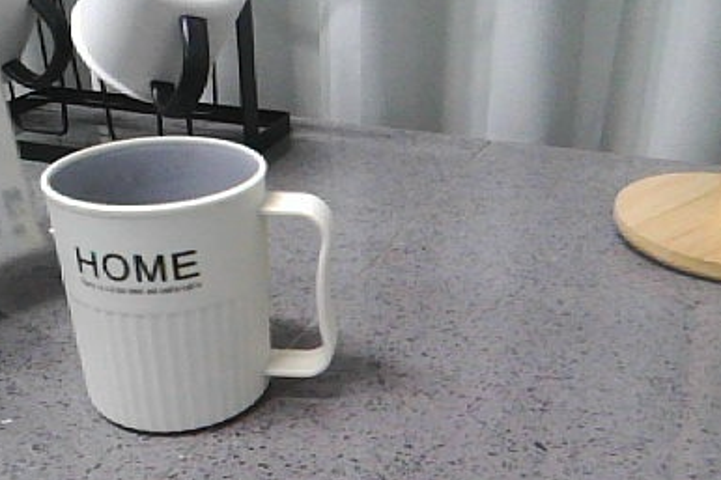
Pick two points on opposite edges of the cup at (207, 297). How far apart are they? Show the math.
Real size ≈ 11.6 cm
Opposite edges: (171, 136), (233, 413)
Size in the image = sqrt((233 - 171)^2 + (413 - 136)^2) = 284 px
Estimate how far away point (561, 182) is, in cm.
60.7
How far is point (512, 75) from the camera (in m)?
0.70
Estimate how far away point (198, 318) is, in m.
0.34
